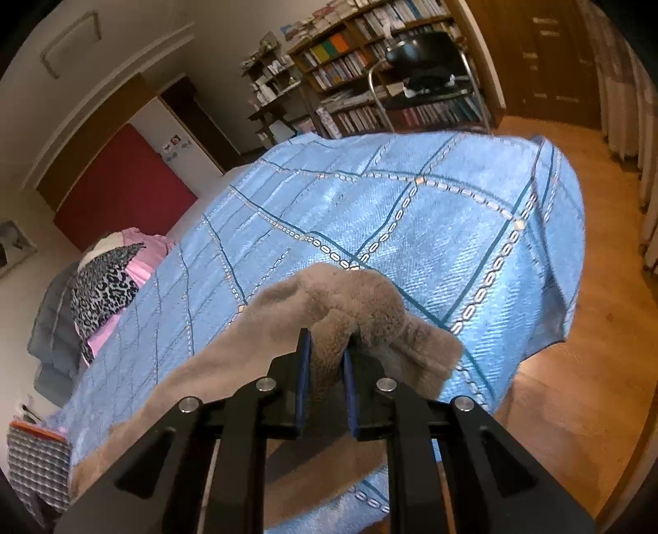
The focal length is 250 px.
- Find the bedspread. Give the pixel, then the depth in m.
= (411, 214), 0.244 m
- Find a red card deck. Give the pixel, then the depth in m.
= no red card deck in view
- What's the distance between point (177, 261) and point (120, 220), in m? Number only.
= 3.095
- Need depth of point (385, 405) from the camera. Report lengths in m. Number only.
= 0.069
